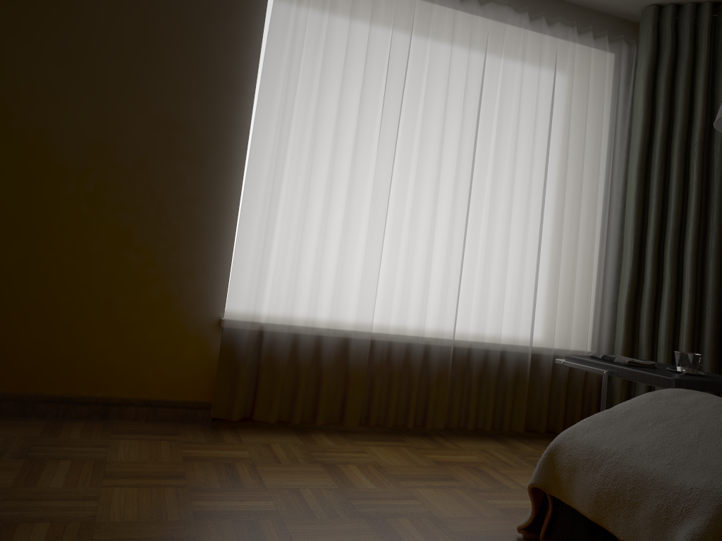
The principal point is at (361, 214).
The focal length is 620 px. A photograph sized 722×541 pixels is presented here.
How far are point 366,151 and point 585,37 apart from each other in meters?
1.52

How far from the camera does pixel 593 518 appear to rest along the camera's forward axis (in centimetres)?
163

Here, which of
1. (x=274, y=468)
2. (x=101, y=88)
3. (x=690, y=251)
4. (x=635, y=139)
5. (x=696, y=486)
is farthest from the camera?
(x=635, y=139)

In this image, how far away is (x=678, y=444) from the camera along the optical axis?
63.7 inches

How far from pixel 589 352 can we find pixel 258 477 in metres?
2.08

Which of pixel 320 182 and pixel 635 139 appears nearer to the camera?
pixel 320 182

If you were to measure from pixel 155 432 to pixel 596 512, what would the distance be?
1.78 meters

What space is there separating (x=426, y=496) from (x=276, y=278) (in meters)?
1.16

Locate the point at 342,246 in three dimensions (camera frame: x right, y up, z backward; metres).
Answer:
(-0.09, -0.15, -2.98)

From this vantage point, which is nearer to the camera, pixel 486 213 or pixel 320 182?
pixel 320 182

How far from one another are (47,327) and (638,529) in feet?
7.63

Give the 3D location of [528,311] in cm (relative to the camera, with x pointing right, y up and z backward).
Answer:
(89, -52, -332)

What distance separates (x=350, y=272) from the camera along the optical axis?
3.03 m

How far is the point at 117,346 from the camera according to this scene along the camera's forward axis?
2.74 metres

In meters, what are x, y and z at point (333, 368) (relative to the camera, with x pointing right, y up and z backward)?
(-0.13, -0.73, -2.96)

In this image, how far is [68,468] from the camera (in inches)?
81.9

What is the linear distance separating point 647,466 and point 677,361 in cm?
106

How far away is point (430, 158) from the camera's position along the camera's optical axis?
3205 mm

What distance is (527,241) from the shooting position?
3.34m

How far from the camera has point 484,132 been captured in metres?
3.30

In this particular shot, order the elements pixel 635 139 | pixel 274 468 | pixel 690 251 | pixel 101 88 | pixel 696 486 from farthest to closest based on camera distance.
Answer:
pixel 635 139, pixel 690 251, pixel 101 88, pixel 274 468, pixel 696 486

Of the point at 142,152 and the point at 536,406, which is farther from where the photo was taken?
the point at 536,406

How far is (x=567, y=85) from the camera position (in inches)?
138
